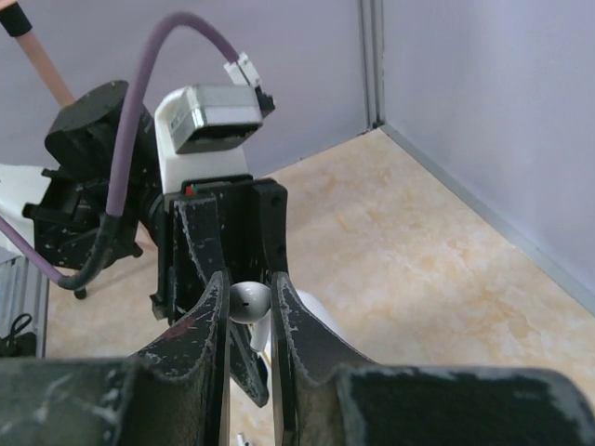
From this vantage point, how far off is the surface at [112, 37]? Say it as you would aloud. sixty centimetres
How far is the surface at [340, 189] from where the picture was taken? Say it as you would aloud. seventy-three centimetres
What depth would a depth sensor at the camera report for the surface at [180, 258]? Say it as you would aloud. twenty-three centimetres
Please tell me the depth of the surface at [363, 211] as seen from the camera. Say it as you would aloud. sixty-nine centimetres
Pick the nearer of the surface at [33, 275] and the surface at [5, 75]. the surface at [5, 75]
